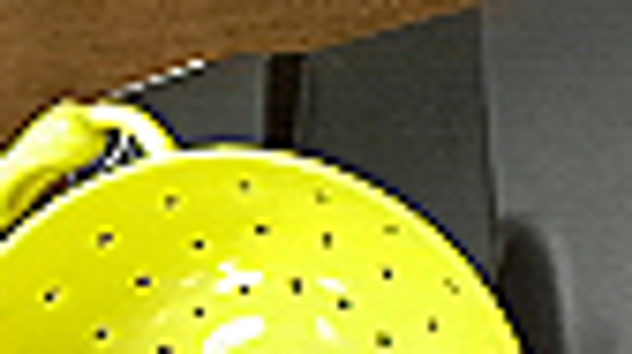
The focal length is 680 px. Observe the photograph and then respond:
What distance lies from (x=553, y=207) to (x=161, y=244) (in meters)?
0.304

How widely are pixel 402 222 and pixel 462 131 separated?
36.0cm

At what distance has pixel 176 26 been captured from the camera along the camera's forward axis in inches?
38.87

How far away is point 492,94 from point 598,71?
2.82 inches

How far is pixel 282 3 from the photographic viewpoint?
2.933 ft

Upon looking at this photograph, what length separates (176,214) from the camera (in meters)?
0.161

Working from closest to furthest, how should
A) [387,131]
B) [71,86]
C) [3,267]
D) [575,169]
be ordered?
[3,267] → [575,169] → [387,131] → [71,86]

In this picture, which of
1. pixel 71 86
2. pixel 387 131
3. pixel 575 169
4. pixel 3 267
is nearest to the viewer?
pixel 3 267

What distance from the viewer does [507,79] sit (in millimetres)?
449

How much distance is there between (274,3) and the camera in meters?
0.900

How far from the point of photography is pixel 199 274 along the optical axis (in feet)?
0.562

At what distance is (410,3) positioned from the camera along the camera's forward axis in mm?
795

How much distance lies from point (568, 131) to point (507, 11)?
10.3 centimetres

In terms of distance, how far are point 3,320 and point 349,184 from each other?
7.8 cm

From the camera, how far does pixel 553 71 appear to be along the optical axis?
43.2 cm

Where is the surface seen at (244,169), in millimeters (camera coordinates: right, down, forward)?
(-15, -2, 152)

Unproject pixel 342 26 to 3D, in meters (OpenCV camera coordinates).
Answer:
(0.034, -0.186, 0.841)

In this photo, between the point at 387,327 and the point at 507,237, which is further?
the point at 507,237

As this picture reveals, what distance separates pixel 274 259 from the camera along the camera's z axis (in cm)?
17.1

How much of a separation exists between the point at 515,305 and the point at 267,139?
257 millimetres

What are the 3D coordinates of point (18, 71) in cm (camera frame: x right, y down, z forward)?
(-45.5, -16.6, 114.9)

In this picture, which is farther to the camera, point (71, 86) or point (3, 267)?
point (71, 86)
